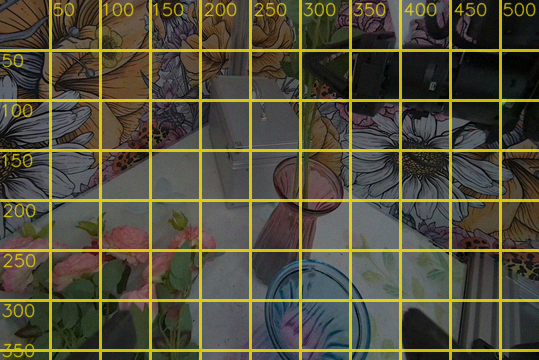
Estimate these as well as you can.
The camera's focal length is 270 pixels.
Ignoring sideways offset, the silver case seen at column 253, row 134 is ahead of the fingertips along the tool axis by 43 centimetres.
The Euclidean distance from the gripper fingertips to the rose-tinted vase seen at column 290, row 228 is 31 centimetres.
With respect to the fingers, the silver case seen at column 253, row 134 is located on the left.
